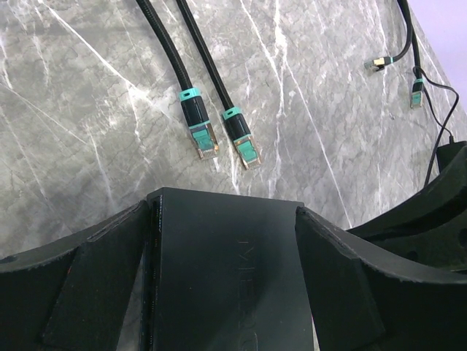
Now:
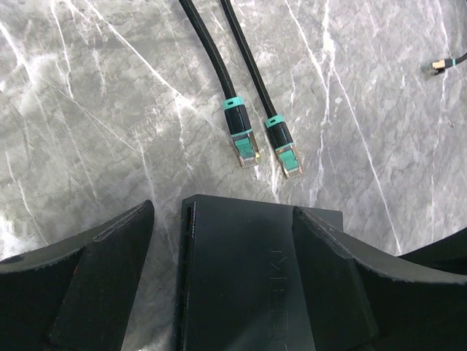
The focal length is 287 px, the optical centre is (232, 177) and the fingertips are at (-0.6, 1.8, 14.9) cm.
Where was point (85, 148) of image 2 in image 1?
[28, 143]
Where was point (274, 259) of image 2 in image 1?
[242, 250]
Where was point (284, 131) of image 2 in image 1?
[241, 123]
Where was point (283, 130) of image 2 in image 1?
[240, 122]
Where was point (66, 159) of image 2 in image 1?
[6, 154]
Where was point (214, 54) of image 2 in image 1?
[168, 44]
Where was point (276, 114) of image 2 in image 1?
[233, 106]
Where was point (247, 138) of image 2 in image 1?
[205, 130]
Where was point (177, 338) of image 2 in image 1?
[146, 336]
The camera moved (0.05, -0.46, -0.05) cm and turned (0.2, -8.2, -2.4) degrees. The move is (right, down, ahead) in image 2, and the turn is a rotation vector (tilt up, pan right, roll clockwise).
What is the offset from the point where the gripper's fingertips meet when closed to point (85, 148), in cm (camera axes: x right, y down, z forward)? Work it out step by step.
In image 1: (28, 143)
Lens distortion: small
Corrected for the turn = (28, 143) rotated by (-0.2, 8.2, 2.4) degrees = (86, 140)
Disparity in y = 140 - 148 = -8 px, too small to triangulate
Depth by eye: about 14.5 cm
Right of the camera = (x - centre x) * depth / focal length = (85 - 232) * 14.5 / 287 = -7.4 cm
Down from the camera = (y - centre y) * depth / focal length = (148 - 177) * 14.5 / 287 = -1.5 cm
Offset = (right, down, depth) - fingertips = (-7.4, -1.5, 14.5) - (-0.6, 1.8, 14.9) = (-6.8, -3.3, -0.4) cm
Is that point where the fingertips would close? no
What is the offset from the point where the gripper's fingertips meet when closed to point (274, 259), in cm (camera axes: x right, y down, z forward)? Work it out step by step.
In image 1: (242, 250)
Lens distortion: small
Corrected for the turn = (242, 250) rotated by (-0.2, 8.2, 2.4) degrees = (280, 253)
Disparity in x = 280 - 274 = 6 px, too small to triangulate
Depth by eye: about 15.2 cm
Right of the camera = (x - centre x) * depth / focal length = (274 - 232) * 15.2 / 287 = 2.2 cm
Down from the camera = (y - centre y) * depth / focal length = (259 - 177) * 15.2 / 287 = 4.3 cm
Offset = (right, down, depth) - fingertips = (2.2, 4.3, 15.2) - (-0.6, 1.8, 14.9) = (2.8, 2.5, 0.3) cm
Is that point where the fingertips would close? no
